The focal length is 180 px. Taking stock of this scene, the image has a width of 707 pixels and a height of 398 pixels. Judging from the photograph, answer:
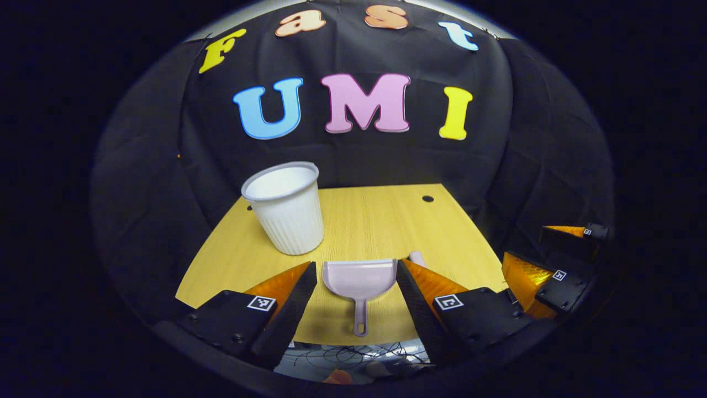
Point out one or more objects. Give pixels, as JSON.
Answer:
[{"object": "ribbed white plastic bin", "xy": [286, 207]}]

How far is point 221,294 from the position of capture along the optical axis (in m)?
0.066

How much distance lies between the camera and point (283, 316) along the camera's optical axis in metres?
0.068

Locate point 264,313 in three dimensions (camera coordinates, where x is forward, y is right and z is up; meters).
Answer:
(0.060, -0.042, -0.061)

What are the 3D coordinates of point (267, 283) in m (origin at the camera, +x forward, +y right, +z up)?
(0.096, -0.057, -0.062)

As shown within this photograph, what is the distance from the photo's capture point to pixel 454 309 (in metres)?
0.056

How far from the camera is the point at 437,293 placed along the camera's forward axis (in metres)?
0.080

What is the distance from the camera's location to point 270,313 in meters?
0.063

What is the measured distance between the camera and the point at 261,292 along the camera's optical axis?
0.273 feet

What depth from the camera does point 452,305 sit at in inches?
2.35

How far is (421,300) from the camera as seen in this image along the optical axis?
0.077 m
